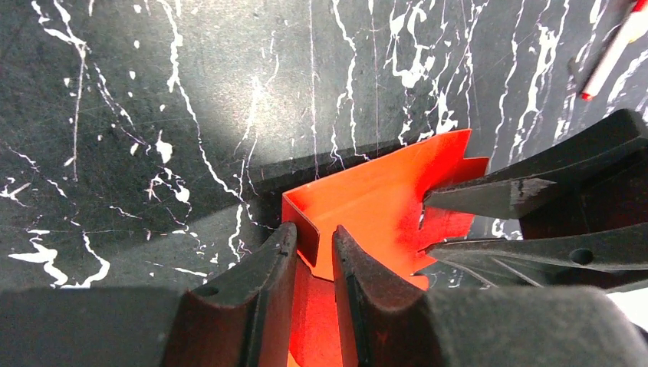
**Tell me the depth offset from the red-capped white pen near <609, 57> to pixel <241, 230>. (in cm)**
around -11.2cm

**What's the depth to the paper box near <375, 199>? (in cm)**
around 20.4cm

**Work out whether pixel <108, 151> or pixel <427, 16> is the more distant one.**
pixel <427, 16>

